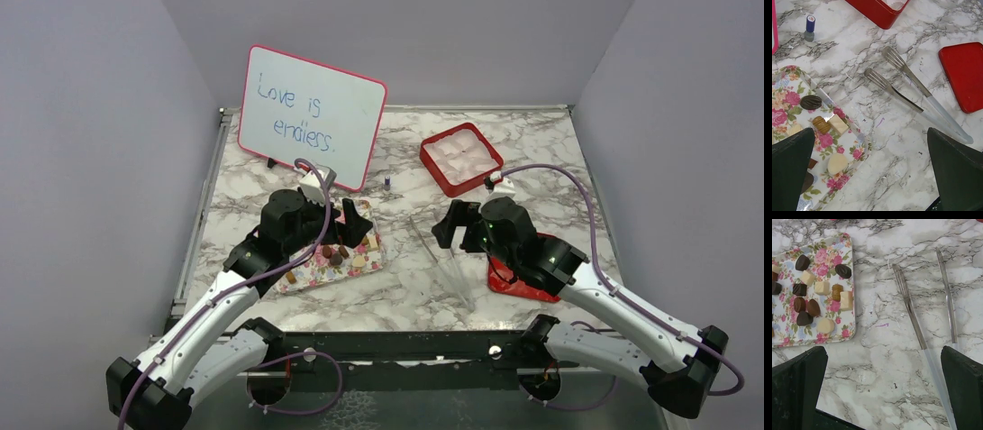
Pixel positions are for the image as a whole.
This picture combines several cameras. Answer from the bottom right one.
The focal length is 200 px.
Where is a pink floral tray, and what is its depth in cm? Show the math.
Position in the image: (786, 335)
Endpoints: (799, 247), (806, 344)
Span in pixels = √((806 − 799)² + (344 − 247)²) = 97 px
True span ≈ 21.5 cm
Depth = focal length × true span / span in pixels = 200 × 21.5 / 97 = 44.3 cm
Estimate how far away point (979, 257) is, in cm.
30.3
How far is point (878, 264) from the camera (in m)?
0.372
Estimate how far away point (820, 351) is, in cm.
13.8
